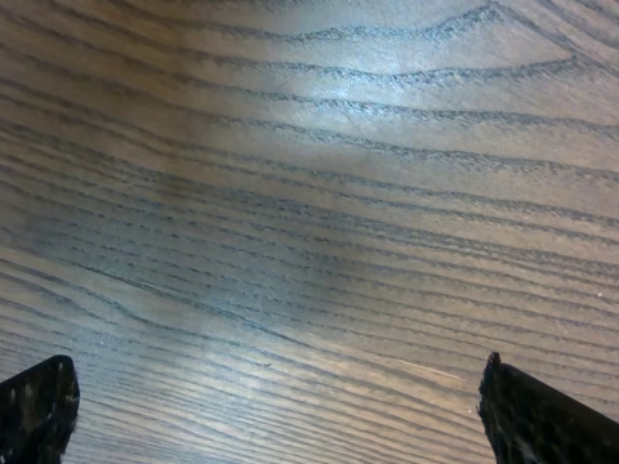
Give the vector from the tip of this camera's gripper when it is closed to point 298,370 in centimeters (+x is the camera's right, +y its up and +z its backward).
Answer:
(0.2, -2.0, -6.9)

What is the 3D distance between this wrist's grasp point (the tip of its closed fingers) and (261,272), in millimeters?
55

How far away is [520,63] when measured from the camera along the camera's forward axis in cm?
13.0

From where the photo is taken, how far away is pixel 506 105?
134 millimetres

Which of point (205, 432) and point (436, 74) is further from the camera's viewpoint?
point (205, 432)

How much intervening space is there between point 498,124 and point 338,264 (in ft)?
0.225

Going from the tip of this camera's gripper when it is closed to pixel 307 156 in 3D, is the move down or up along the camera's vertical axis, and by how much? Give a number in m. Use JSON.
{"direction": "up", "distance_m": 0.057}

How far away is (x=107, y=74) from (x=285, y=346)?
4.29 inches

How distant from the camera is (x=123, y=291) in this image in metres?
0.140

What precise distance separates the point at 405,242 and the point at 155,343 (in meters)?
0.097

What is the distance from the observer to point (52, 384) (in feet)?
0.267

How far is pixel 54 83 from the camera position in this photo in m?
0.112

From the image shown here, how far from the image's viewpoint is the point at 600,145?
144 millimetres

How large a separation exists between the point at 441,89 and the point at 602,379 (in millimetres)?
151

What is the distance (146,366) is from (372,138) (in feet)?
0.378

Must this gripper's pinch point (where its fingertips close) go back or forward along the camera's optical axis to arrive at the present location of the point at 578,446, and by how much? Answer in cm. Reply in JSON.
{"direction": "back", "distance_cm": 2.7}

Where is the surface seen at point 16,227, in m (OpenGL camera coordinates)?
(-0.093, 0.001, -0.126)

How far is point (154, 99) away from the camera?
0.118 meters

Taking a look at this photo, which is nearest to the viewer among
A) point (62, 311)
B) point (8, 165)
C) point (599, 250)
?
point (8, 165)

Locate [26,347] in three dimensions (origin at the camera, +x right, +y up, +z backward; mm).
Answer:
(-102, -41, -143)

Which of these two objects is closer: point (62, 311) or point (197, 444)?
point (62, 311)

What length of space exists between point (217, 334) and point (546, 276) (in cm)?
12.5

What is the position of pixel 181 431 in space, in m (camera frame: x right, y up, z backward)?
(-0.053, -0.082, -0.168)

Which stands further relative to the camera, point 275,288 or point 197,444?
point 197,444

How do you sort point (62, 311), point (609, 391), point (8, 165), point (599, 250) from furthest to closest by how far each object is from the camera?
1. point (609, 391)
2. point (599, 250)
3. point (62, 311)
4. point (8, 165)

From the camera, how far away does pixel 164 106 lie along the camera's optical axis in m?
0.119

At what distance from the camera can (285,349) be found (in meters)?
0.159
